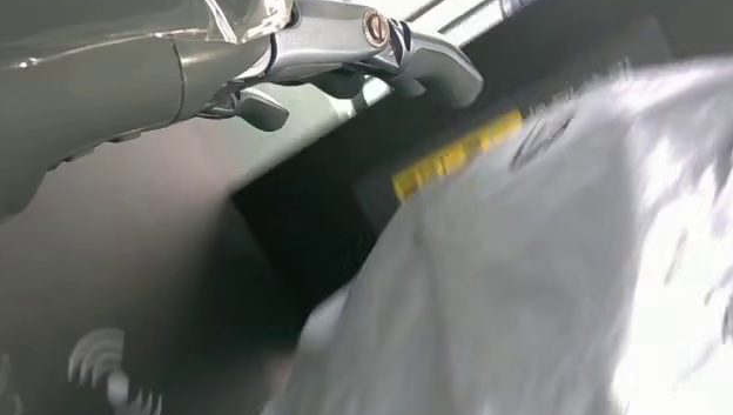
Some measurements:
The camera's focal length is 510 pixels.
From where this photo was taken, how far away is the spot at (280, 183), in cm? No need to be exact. ~37cm.
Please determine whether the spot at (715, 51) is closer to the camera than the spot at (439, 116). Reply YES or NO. YES.
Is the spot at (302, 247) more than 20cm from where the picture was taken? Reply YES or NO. YES.
